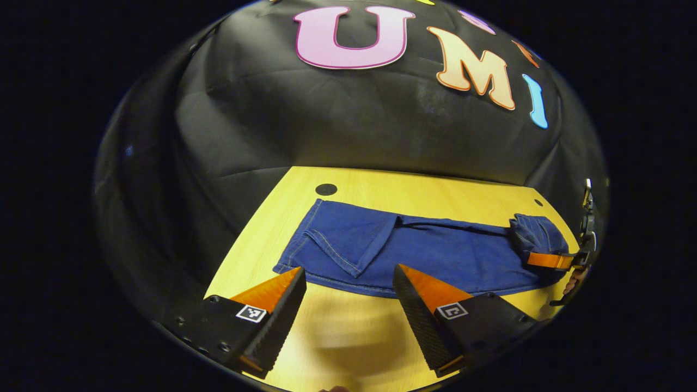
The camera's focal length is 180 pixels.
**Find the depth of the point at column 385, row 299.
(A) 0.171 m
(B) 0.118 m**
A

**Find the depth of the black cloth wall @ column 348, row 124.
(A) 0.082 m
(B) 0.309 m
(C) 0.159 m
(D) 0.042 m**
B

**Find the depth of the point at column 395, row 117.
(A) 0.628 m
(B) 1.363 m
(C) 0.289 m**
C

**Find the depth of the point at column 302, row 179.
(A) 0.190 m
(B) 0.044 m
(C) 0.091 m
(D) 0.394 m**
D

**Find the depth of the point at column 344, row 267.
(A) 0.149 m
(B) 0.106 m
(C) 0.295 m
(D) 0.210 m**
D

